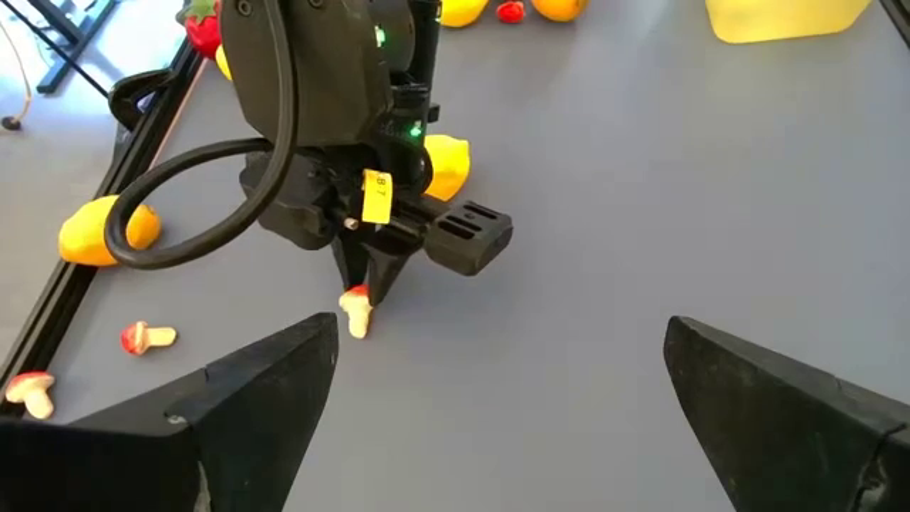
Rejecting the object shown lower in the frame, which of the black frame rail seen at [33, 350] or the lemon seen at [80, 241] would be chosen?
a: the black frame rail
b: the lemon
b: the lemon
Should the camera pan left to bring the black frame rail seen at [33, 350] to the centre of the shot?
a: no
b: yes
b: yes
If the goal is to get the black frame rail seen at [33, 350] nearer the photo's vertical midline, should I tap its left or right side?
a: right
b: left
b: left
